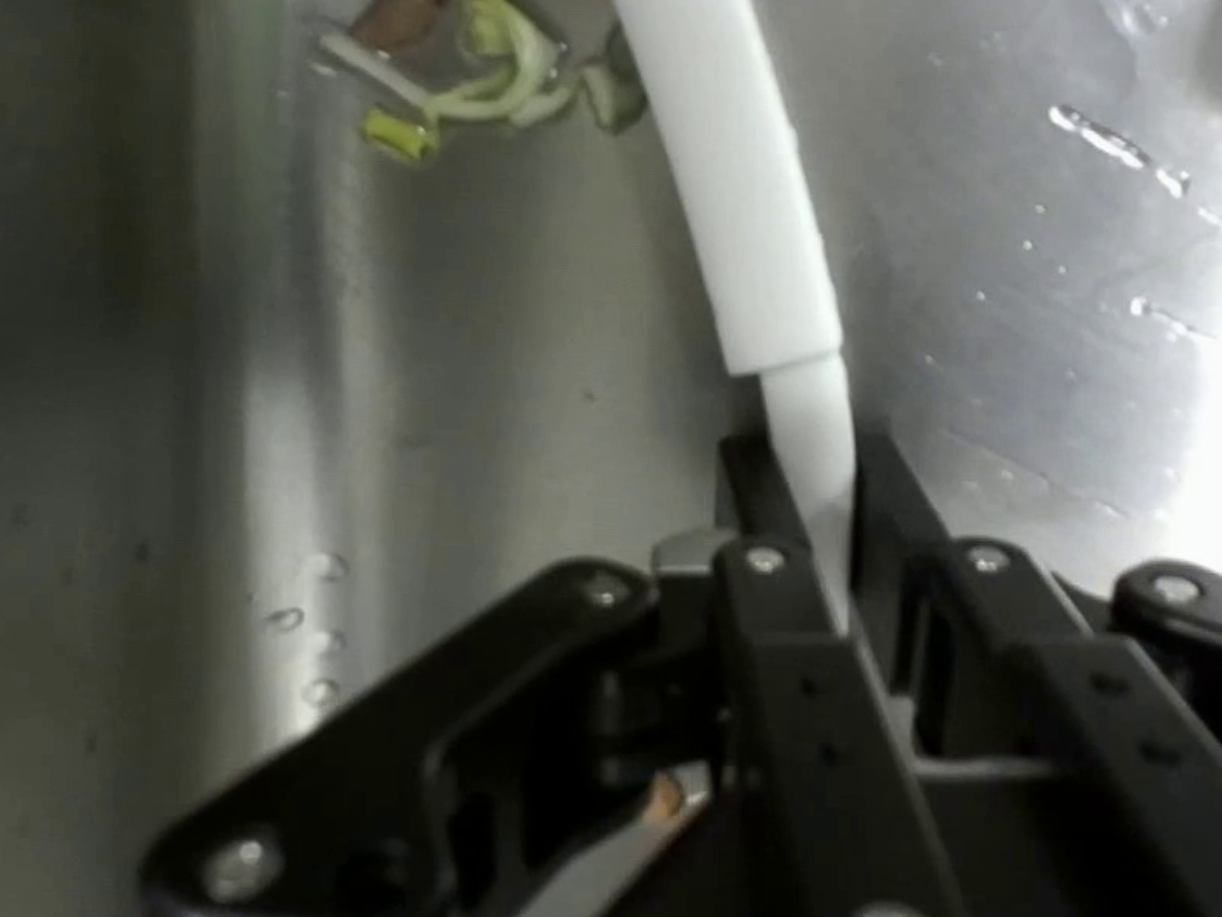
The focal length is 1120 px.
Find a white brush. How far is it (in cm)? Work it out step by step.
Position in the image: (715, 111)
Opposite edges: (692, 236), (809, 196)
Size in pixels = √((809 − 692)² + (236 − 196)²) = 124 px
True size ≈ 1.7 cm
Distance = focal length × true size / size in pixels = 1120 × 1.7 / 124 = 15.4 cm
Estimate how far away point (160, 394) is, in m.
0.185
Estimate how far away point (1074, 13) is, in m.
0.153
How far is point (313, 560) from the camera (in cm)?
19.2
